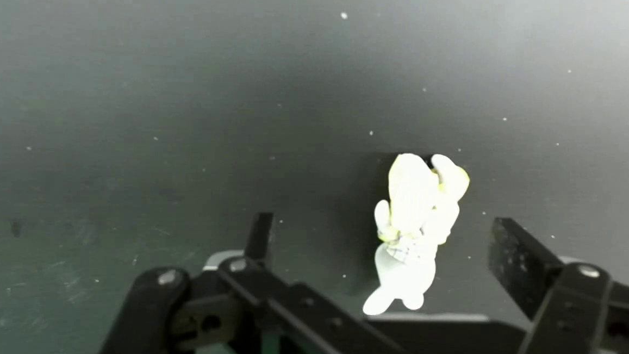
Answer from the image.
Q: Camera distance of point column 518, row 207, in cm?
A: Estimated at 23.6 cm.
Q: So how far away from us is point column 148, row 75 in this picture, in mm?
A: That's 193 mm.
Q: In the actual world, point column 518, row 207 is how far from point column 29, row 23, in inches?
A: Best guess: 10.6 in.
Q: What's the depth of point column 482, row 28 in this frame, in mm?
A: Around 192 mm.
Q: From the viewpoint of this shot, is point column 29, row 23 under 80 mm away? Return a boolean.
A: false
